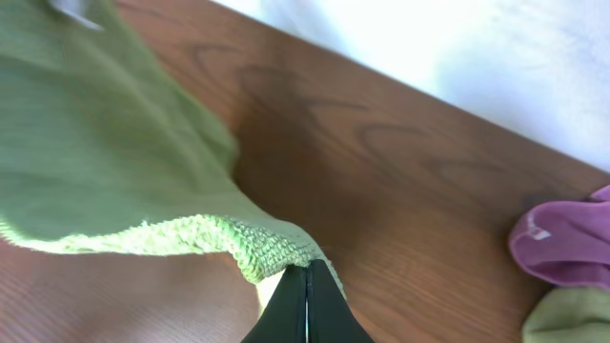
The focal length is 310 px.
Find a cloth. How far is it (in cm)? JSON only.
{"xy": [559, 236], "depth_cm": 37.5}
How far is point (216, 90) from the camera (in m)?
0.457
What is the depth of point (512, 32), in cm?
35.1
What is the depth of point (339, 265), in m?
0.377
